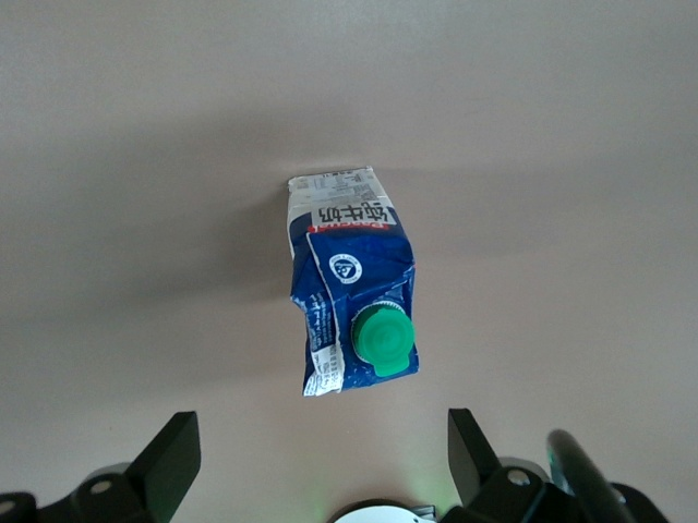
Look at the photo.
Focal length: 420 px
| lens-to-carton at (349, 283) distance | 8.5 in |
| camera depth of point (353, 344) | 8.5 in |
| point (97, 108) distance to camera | 13.1 in |
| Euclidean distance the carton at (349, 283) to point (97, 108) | 10.6 in |
